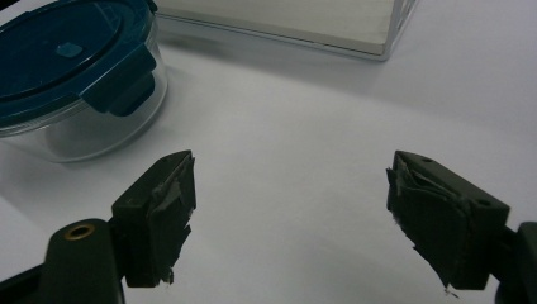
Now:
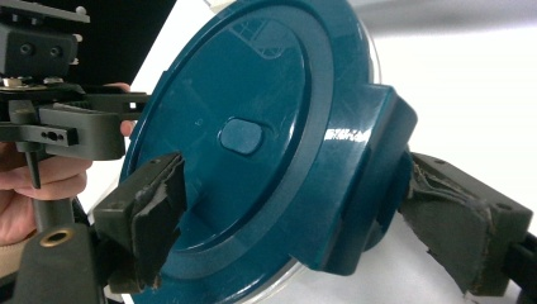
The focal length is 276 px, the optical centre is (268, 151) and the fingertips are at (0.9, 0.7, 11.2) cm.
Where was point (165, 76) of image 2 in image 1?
[26, 15]
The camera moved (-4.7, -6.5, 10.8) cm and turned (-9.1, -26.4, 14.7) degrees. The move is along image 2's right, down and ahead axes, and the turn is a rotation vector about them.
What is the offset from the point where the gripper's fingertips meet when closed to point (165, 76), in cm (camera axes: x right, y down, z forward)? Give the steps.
In image 1: (26, 15)
Lens distortion: small
With the camera's turn undone = (26, 15) rotated by (9.1, 26.4, -14.7) degrees = (162, 40)
Shift in y = 40 - 76 = -36 px
Pixels from centre = 40 - 151 = -111 px
Depth = (focal length × move down - pixels from centre × move ahead) / shift = (276 × (-6.5) - (-111) × 10.8) / (-36) = (-1794 - (-1198.8)) / (-36) = -595.2 / (-36) = 16.5 cm
Right of the camera = (x - centre x) × depth / focal length = (165 - 268) × 16.5 / 276 = -6.2 cm
Down from the camera = (y - centre y) × depth / focal length = (76 - 151) × 16.5 / 276 = -4.5 cm
From the fingertips = (right, down, depth) - fingertips = (-6.2, -4.5, 16.5) - (0.9, 0.7, 11.2) = (-7.1, -5.2, 5.3) cm
If I closed now, would that point be between the fingertips? no
